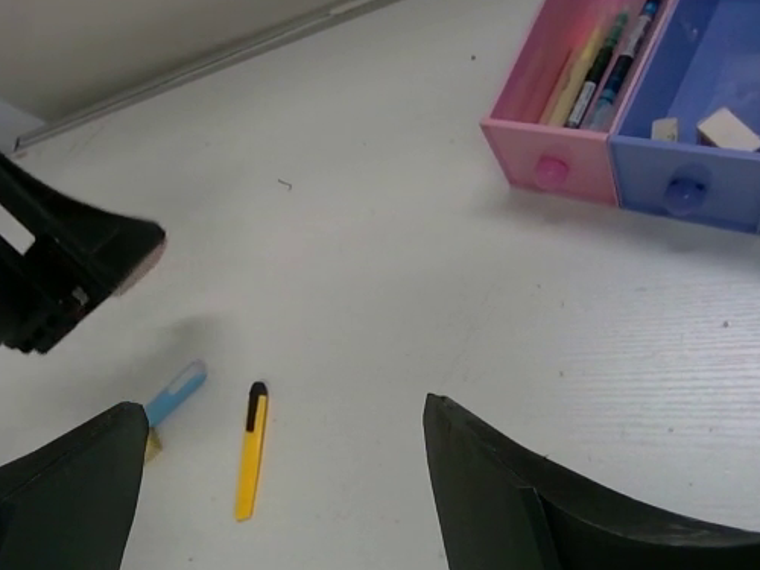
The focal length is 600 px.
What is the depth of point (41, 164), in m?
0.773
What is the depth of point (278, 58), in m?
0.591
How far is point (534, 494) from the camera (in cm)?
8.5
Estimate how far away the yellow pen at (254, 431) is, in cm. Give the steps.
Actual size ≈ 10.2 cm
Edge pixels: (243, 521), (261, 382)
Size in the image = √((261 - 243)² + (521 - 382)²) = 140 px
Distance from the camera = focal length × actual size / size in the image = 600 × 10.2 / 140 = 43.7 cm
